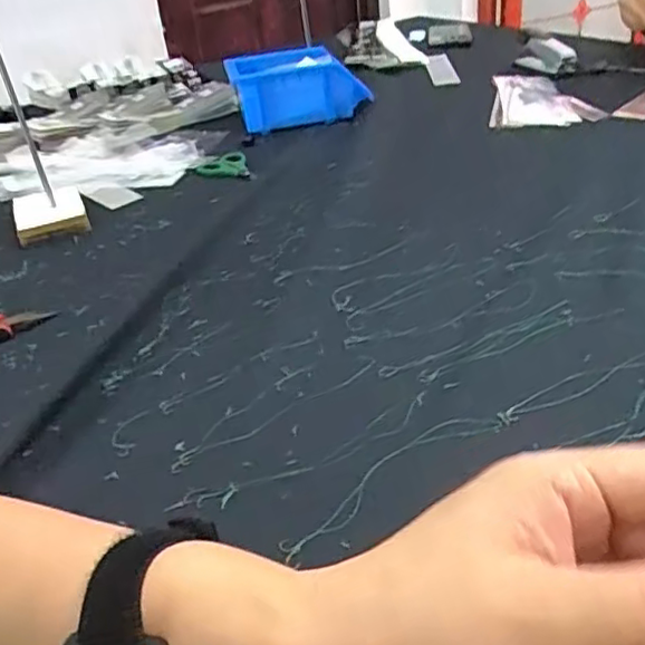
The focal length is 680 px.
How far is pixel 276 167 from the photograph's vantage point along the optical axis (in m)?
0.800

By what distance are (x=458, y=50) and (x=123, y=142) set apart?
0.622m

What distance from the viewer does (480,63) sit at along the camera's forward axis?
3.528 feet

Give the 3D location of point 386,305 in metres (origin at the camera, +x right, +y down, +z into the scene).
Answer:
(0.049, -0.013, 0.521)

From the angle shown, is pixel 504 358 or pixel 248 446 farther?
pixel 504 358

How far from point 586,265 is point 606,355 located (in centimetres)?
11.9

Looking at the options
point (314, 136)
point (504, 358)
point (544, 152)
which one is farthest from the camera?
point (314, 136)

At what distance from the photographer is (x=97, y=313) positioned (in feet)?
1.810

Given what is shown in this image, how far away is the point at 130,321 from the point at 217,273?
0.289 feet

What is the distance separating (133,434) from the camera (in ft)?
1.389

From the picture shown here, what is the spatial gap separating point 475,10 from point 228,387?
2403 mm

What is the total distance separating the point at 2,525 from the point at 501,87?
883mm

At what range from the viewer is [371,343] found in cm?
48.3

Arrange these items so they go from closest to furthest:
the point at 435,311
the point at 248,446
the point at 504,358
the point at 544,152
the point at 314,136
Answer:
1. the point at 248,446
2. the point at 504,358
3. the point at 435,311
4. the point at 544,152
5. the point at 314,136

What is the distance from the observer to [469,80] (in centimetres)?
102.3

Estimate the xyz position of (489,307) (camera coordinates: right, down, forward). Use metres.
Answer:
(0.124, -0.011, 0.506)

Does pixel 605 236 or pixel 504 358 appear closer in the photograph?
pixel 504 358

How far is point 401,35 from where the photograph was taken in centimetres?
138.9

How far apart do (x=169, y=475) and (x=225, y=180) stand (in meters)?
0.467

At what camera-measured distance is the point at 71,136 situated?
0.930 m

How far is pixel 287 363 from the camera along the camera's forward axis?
0.467 m

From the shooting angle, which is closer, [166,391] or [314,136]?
[166,391]

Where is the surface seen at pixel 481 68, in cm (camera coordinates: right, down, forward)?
(24.5, -39.1, 104.8)
